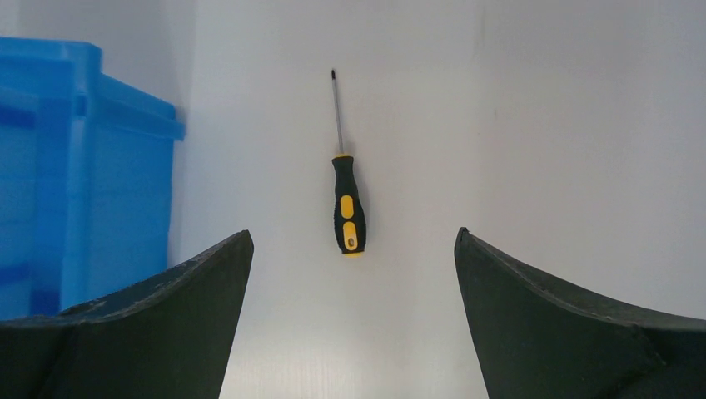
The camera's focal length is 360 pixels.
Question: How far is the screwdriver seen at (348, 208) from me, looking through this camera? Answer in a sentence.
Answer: I'd estimate 11.3 inches.

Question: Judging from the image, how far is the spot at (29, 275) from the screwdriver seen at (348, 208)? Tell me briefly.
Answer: About 11.8 inches.

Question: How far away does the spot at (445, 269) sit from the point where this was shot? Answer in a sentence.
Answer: It's about 12.1 inches away.

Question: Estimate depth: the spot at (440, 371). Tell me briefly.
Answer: Approximately 12.3 inches.

